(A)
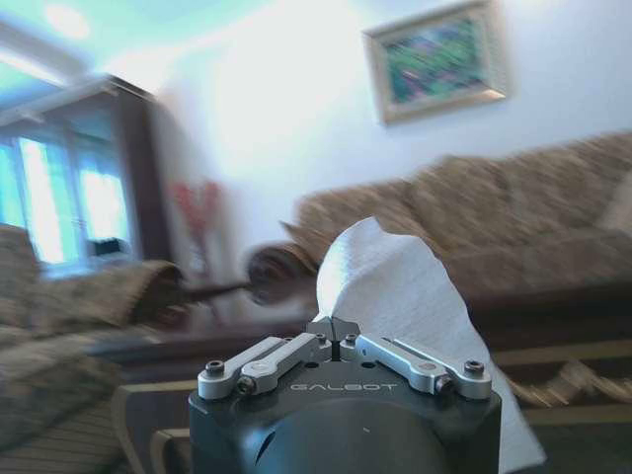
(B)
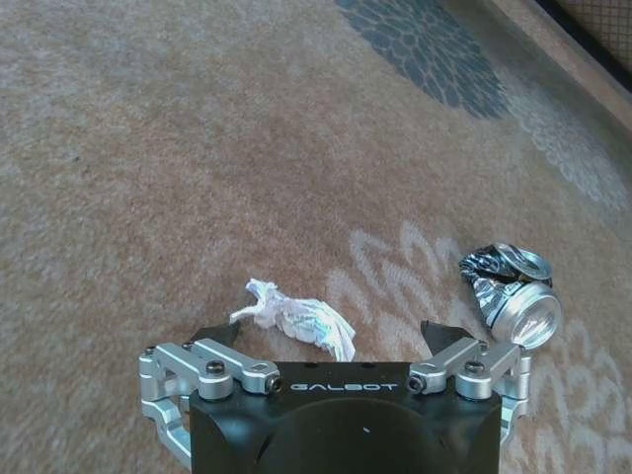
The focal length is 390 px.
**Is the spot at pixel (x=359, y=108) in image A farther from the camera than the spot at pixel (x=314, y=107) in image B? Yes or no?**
yes

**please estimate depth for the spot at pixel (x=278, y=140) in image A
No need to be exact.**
approx. 7 ft

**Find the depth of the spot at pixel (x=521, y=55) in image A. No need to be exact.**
approx. 6 ft

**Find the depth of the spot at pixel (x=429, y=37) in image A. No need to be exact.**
approx. 6 ft

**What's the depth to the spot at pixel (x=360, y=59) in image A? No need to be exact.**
approx. 7 ft

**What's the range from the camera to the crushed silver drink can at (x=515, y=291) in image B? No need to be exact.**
approx. 1 ft

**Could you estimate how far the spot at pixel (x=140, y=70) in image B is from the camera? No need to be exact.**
approx. 1 ft

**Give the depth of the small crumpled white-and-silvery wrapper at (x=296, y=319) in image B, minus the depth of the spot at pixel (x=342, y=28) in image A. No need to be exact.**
-6 ft

